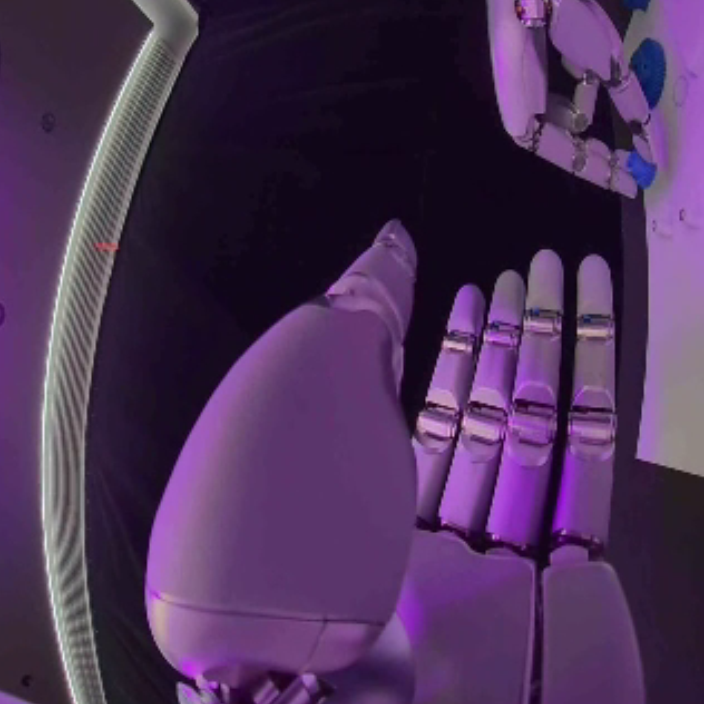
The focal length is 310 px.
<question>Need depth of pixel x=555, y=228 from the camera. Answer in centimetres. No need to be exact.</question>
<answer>61</answer>
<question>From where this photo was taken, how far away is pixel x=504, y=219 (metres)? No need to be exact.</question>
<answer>0.65</answer>
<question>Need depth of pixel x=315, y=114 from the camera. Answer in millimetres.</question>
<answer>870</answer>
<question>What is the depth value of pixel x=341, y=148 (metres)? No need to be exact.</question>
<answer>0.82</answer>
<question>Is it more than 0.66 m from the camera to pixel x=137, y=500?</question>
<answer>yes</answer>
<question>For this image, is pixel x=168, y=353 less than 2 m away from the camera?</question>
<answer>yes</answer>
